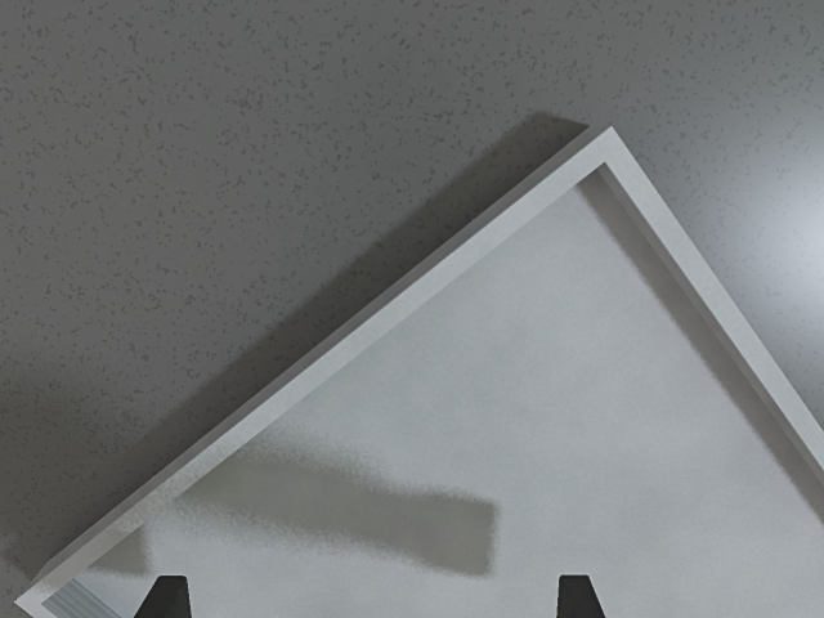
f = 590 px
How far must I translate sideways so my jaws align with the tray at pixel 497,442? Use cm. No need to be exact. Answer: About 3 centimeters to the right, I think.
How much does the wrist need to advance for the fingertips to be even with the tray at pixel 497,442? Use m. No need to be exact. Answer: Close to 0.02 meters.
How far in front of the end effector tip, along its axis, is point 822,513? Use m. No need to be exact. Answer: Roughly 0.02 meters.
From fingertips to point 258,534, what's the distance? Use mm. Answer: That's about 40 millimeters.
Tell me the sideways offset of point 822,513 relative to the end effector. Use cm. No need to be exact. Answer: Approximately 12 centimeters to the right.
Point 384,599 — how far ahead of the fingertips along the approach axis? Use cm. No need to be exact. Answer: 2 centimeters from the fingertips.
